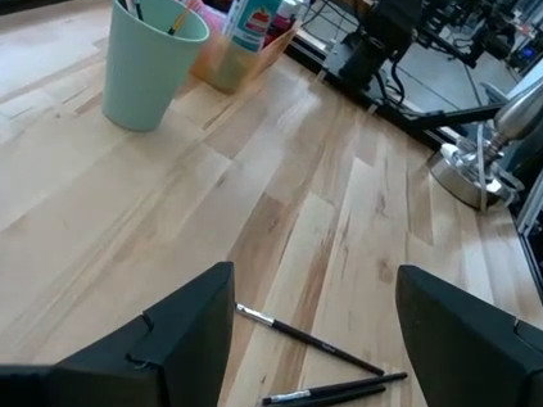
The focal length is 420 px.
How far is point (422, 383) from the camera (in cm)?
9.1
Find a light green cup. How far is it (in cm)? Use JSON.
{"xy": [150, 55], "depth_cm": 33.4}
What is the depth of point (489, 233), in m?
0.65
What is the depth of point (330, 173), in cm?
52.8
